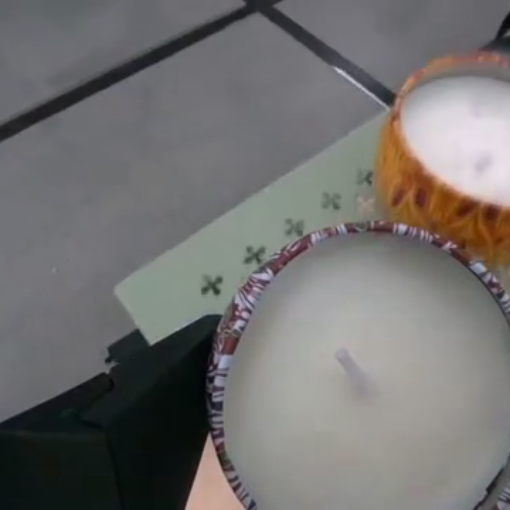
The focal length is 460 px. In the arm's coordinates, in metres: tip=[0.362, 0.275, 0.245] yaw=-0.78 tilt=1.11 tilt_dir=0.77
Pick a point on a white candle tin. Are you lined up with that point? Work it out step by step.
White candle tin: at (374, 371)
Spot straight below the gripper: (360, 339)
Gap right in the image: about 0.001 m
Gap up in the image: about -0.016 m
Image right, in the arm's axes = (cos(yaw), sin(yaw)) = (cos(-0.78), sin(-0.78)) = (0.711, -0.703)
Image up, in the arm's axes = (-sin(yaw), cos(yaw)) = (0.703, 0.711)
Move = gap right * image right + gap up * image up = 0.001 * (0.711, -0.703) + (-0.016) * (0.703, 0.711) = (-0.011, -0.012) m
Goal = tip + move = (0.362, 0.275) + (-0.011, -0.012) = (0.351, 0.263) m
Length of the move = sqrt((-0.011)^2 + (-0.012)^2) = 0.016 m
Lined up (within 0.02 m)? 0.016 < 0.02, so yes
